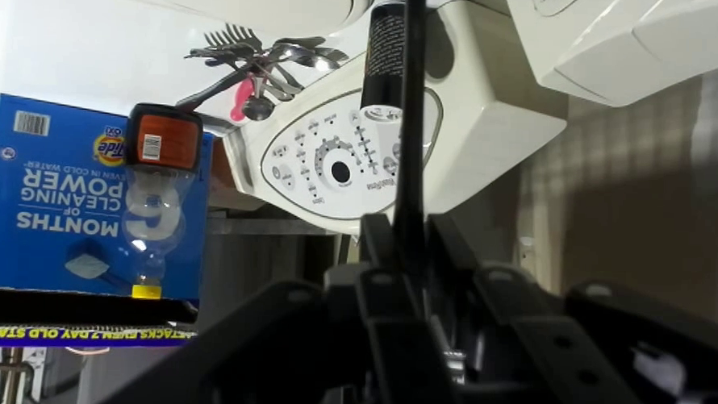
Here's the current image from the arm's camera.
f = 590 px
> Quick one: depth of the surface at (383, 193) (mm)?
623 mm
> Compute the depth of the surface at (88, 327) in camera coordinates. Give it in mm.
730 mm
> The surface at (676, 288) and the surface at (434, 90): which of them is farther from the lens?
the surface at (676, 288)
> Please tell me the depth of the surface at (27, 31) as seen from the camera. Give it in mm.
542 mm
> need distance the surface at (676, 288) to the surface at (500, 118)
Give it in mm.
373 mm
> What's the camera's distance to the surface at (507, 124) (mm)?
503 mm
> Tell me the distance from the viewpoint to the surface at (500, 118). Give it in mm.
495 mm
